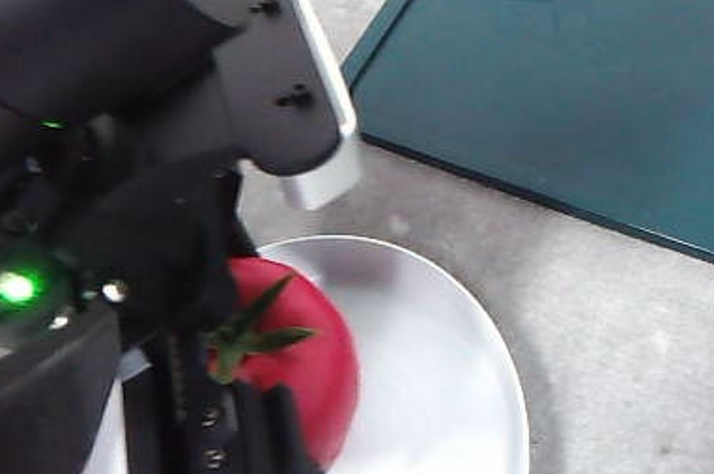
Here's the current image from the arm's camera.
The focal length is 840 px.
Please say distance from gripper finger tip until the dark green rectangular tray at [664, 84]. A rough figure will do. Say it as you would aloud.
two hundred ninety-two millimetres
